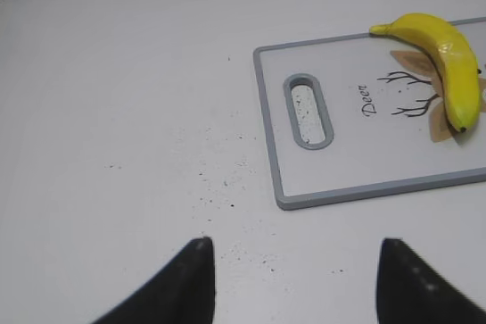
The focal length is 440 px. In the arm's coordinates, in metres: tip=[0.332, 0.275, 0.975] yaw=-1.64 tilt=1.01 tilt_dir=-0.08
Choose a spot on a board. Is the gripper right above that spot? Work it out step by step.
Board: at (374, 189)
Where the gripper would land: below the picture
Error right in the picture ≈ 0.080 m
Error up in the picture ≈ 0.170 m
Picture right, in the arm's axes = (cos(yaw), sin(yaw)) = (cos(-1.64), sin(-1.64)) = (-0.069, -0.998)
Picture up, in the arm's axes = (-sin(yaw), cos(yaw)) = (0.998, -0.069)
Move = error right × picture right + error up × picture up = 0.080 × (-0.069, -0.998) + 0.170 × (0.998, -0.069) = (0.164, -0.092) m
New position = tip + move = (0.332, 0.275) + (0.164, -0.092) = (0.496, 0.183) m
Length of the move = √(0.164² + (-0.092)²) = 0.188 m
Lined up (within 0.02 m)? 0.188 ≥ 0.02, so no
